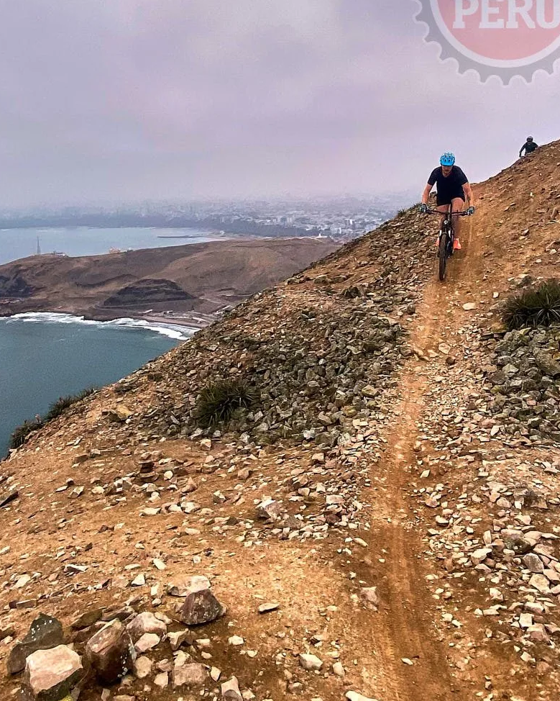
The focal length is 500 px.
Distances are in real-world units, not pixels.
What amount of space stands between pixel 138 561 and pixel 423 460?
4.70m

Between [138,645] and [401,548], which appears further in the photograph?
[401,548]

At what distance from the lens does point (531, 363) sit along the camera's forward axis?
9.95 meters

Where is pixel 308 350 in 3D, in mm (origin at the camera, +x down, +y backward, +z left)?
(-21, -13110, -746)

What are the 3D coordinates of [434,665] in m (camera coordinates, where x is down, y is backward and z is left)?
(3.00, -4.94, -1.47)

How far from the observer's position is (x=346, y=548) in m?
6.64

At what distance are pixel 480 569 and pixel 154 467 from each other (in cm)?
665

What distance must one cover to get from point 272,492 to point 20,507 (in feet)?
18.5

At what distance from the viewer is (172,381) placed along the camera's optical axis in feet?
47.7

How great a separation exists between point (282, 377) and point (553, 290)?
21.7 feet

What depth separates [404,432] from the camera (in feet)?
30.4

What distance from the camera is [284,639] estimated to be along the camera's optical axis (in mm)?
5177

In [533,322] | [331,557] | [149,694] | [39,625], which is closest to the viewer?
[149,694]

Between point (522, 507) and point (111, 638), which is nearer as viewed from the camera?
point (111, 638)

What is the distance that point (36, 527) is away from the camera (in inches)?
360

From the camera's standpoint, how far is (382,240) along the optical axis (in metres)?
20.3

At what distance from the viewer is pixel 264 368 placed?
13.1 m

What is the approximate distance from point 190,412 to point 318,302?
18.6 ft

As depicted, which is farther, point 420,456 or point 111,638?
point 420,456

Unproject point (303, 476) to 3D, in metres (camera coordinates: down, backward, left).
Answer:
(2.13, -8.56, -0.38)

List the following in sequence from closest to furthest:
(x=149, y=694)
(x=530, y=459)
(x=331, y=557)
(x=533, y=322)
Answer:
(x=149, y=694), (x=331, y=557), (x=530, y=459), (x=533, y=322)

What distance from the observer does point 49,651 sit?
4657 mm

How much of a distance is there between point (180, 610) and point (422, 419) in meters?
5.77
